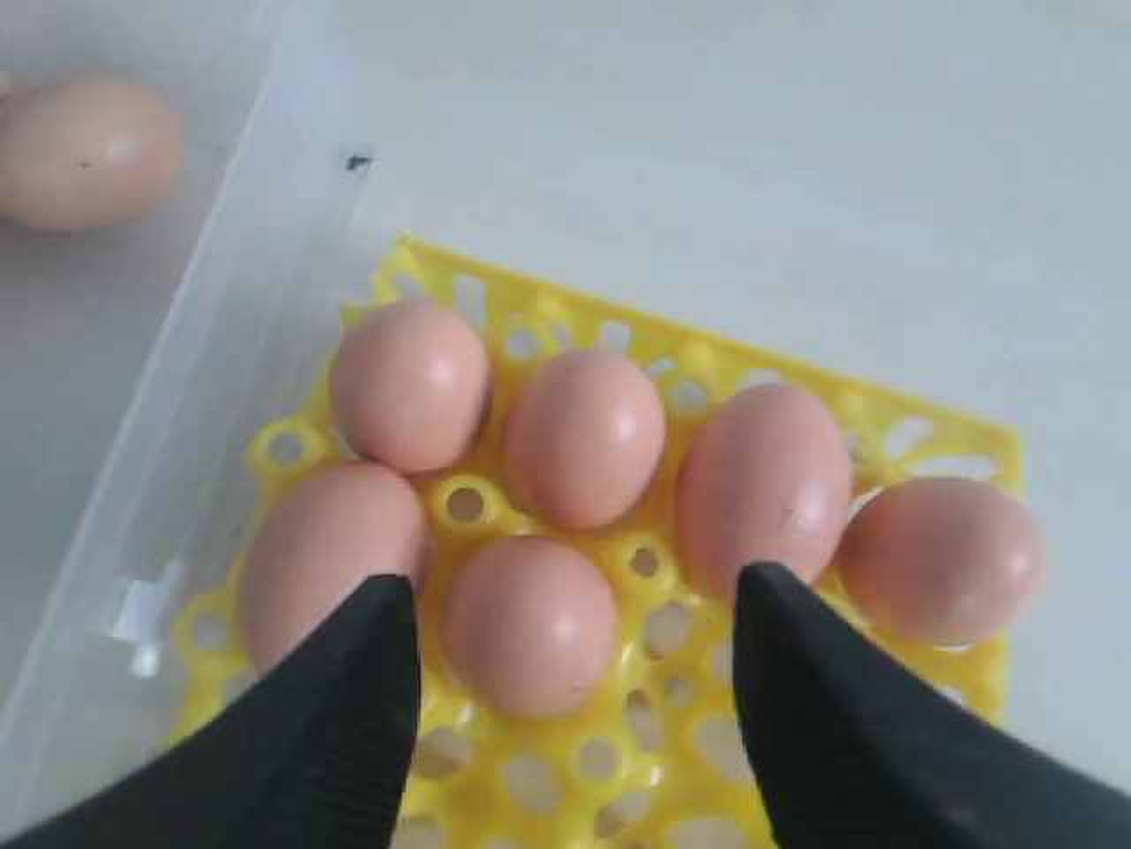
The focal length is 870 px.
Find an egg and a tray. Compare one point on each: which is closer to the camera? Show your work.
Egg: at (527, 623), depth ~ 19.0 cm
Tray: at (417, 269), depth ~ 26.4 cm
Depths: 19.0 < 26.4
Answer: egg
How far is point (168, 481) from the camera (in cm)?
22.4
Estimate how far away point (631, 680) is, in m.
0.215
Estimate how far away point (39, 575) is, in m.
0.254
